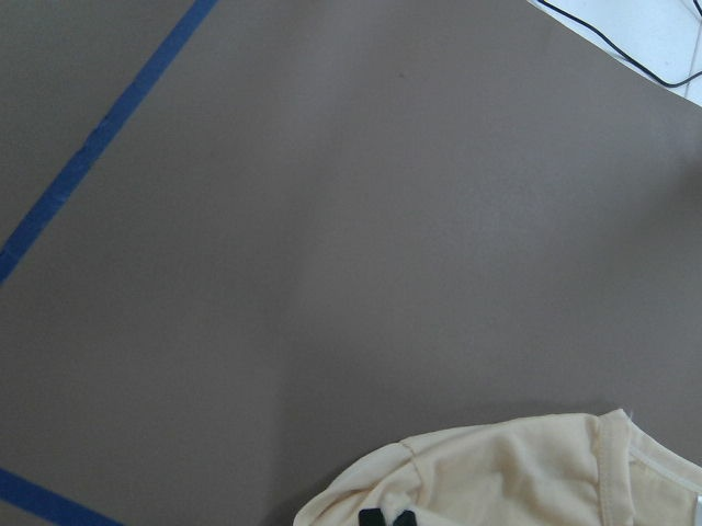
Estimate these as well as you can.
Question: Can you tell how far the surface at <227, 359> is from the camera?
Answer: 9.4 in

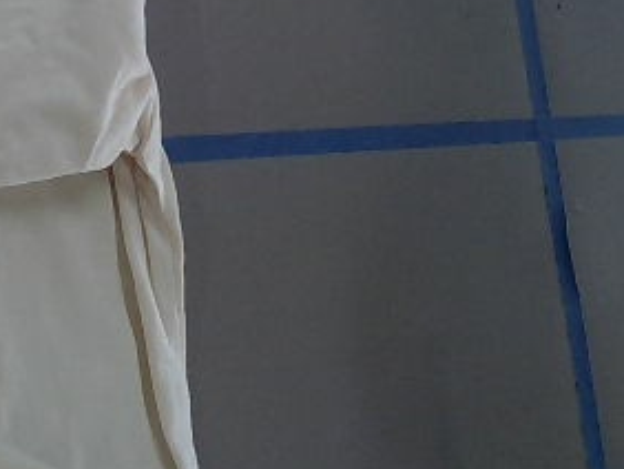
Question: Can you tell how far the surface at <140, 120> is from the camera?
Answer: 13.5 in

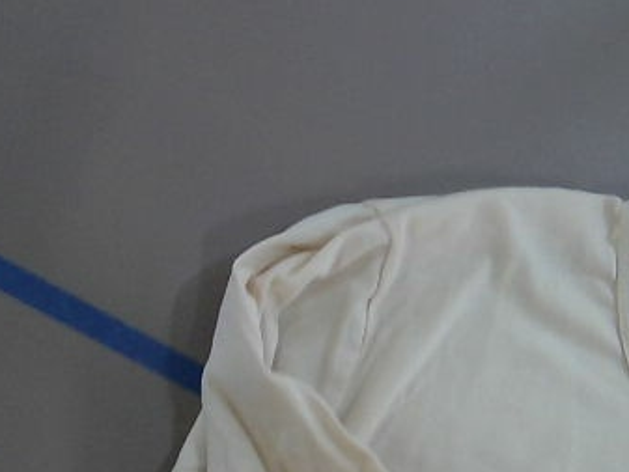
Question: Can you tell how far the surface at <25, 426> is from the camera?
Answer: 10.8 in

